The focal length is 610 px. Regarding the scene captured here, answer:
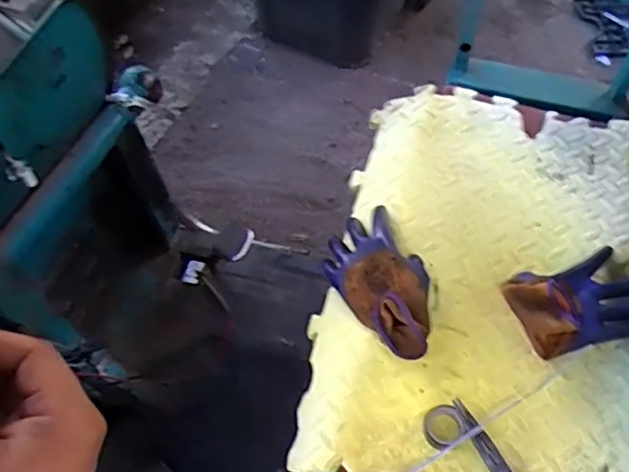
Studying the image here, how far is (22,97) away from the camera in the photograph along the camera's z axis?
776mm

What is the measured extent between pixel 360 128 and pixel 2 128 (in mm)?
1265

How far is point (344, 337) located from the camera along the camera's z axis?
0.708 m

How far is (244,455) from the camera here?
127.8 cm

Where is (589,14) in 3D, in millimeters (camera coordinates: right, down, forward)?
(935, -753, 2055)

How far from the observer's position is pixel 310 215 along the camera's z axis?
1648 millimetres

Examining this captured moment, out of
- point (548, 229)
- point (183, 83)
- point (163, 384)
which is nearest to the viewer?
point (548, 229)

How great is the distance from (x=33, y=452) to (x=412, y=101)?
2.498 feet

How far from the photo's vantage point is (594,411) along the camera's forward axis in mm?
629

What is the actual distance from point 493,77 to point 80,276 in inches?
29.17

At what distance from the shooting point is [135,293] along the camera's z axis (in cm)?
110.5

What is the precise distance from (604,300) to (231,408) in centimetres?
76.2

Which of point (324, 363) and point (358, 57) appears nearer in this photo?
point (324, 363)

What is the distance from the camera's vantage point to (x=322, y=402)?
677mm

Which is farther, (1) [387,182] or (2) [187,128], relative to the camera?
(2) [187,128]

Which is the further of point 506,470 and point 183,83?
point 183,83

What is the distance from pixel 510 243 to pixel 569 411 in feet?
0.742

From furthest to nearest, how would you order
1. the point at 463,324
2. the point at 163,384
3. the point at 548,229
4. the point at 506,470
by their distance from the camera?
the point at 163,384, the point at 548,229, the point at 463,324, the point at 506,470

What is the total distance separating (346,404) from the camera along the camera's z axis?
0.658 meters

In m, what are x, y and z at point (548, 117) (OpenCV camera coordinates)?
(0.345, -0.175, 0.887)

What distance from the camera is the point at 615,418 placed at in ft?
2.051

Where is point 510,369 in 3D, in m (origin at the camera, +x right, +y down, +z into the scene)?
(0.219, 0.149, 0.657)

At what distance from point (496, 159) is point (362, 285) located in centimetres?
28.3
